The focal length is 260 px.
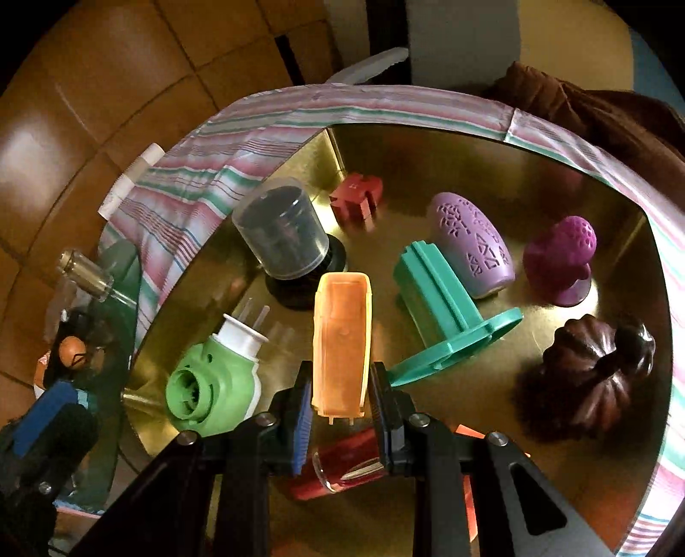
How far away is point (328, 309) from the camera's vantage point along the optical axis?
12.1 centimetres

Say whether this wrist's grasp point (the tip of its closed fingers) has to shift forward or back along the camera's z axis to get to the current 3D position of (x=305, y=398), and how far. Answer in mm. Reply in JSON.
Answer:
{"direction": "back", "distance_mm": 37}

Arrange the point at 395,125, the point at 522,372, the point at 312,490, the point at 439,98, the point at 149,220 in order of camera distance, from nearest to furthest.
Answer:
the point at 312,490 → the point at 522,372 → the point at 395,125 → the point at 439,98 → the point at 149,220

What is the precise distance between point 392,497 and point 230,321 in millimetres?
132

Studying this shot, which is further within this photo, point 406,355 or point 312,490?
point 406,355

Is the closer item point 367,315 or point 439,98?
point 367,315

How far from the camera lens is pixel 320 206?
0.713ft

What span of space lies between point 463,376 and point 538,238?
0.376 ft

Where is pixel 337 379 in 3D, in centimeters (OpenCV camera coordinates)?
(-0.2, 3.4, 11.0)

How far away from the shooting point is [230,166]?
0.303m

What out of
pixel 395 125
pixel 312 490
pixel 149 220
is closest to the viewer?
pixel 312 490

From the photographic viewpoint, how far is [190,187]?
33.4 cm

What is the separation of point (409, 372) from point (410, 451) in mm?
41

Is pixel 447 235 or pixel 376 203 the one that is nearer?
pixel 447 235

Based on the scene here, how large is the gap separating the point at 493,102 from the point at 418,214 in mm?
283

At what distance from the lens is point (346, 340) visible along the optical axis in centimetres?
11.5

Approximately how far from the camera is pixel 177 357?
161mm

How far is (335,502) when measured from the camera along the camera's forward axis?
11.3 cm

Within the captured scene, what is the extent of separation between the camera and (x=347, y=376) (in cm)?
11.0

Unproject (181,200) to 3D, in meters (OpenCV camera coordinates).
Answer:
(-0.239, -0.148, 0.321)

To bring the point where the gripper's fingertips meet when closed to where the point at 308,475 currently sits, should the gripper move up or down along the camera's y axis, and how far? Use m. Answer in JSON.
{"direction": "down", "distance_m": 0.044}

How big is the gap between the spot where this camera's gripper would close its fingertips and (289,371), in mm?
44

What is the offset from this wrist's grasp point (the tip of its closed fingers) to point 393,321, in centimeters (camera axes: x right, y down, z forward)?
(3.0, -2.3, 2.5)

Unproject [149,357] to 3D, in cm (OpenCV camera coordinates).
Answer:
(-12.8, 3.9, 13.8)

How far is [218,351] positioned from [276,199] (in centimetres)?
8.5

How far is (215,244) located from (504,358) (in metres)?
0.194

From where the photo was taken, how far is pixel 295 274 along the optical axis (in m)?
0.148
